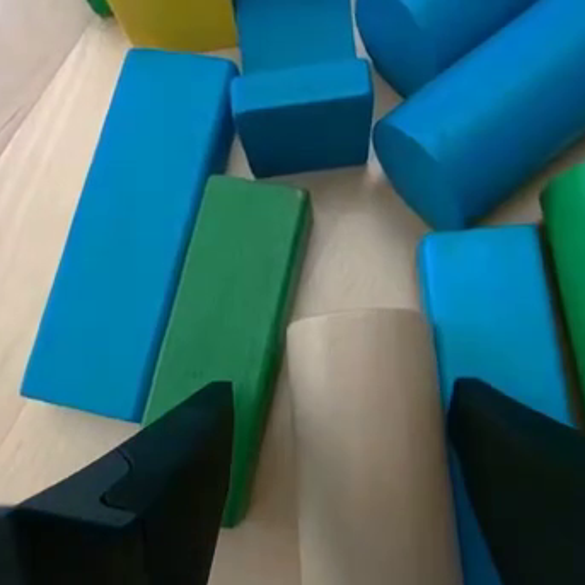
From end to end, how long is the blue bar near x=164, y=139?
About 0.079 metres.
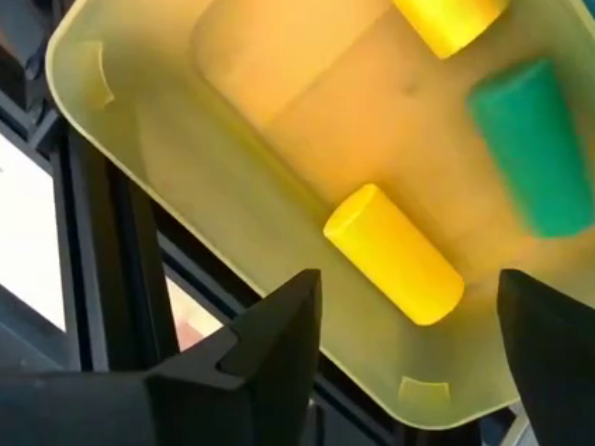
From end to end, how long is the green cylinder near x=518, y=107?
About 0.066 metres.
